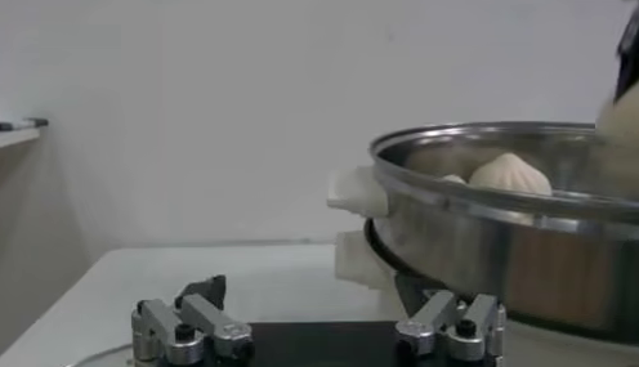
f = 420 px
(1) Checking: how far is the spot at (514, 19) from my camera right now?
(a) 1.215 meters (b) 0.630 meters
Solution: (b) 0.630 meters
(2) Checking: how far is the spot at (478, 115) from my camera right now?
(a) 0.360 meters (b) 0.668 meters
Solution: (b) 0.668 meters
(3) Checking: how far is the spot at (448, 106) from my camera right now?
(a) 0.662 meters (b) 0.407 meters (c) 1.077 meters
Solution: (a) 0.662 meters
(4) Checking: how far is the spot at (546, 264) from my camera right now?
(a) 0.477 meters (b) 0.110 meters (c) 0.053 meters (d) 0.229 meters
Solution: (d) 0.229 meters
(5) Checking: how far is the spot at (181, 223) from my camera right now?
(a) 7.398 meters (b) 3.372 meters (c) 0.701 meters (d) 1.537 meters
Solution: (c) 0.701 meters
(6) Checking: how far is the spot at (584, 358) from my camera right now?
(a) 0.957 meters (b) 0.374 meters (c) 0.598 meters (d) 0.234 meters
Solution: (d) 0.234 meters
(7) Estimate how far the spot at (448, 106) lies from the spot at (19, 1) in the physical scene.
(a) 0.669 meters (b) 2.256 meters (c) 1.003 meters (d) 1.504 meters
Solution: (a) 0.669 meters
